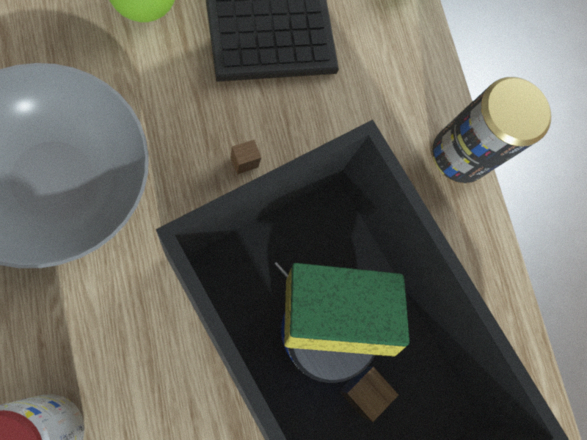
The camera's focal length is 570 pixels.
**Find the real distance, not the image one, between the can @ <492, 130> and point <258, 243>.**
Roughly 23.9 centimetres

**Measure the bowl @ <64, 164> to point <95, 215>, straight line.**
Roughly 5.9 centimetres

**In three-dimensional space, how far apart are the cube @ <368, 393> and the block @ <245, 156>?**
Roughly 24.7 centimetres

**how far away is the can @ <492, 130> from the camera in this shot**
Roughly 49.9 centimetres

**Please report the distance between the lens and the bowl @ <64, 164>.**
Roughly 55.0 centimetres

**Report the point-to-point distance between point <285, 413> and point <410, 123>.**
Roughly 32.6 centimetres

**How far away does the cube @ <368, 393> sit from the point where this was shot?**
Roughly 51.3 centimetres

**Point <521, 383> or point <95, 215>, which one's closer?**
Point <521, 383>

